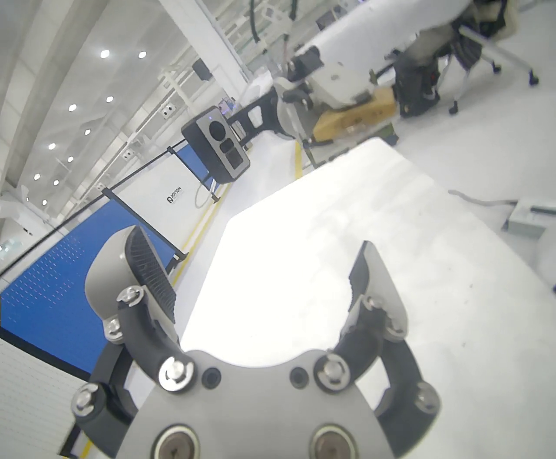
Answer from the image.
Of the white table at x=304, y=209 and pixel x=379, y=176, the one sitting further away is the white table at x=304, y=209.
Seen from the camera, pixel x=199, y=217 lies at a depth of 130.1 inches.
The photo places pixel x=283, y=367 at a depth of 2.4 inches.
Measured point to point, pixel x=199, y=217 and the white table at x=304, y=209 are 117.0 inches apart.
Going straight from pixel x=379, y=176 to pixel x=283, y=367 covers 20.2 inches.
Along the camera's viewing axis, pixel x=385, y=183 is 17.3 inches out.
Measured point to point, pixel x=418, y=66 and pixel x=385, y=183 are 70.1 inches apart.
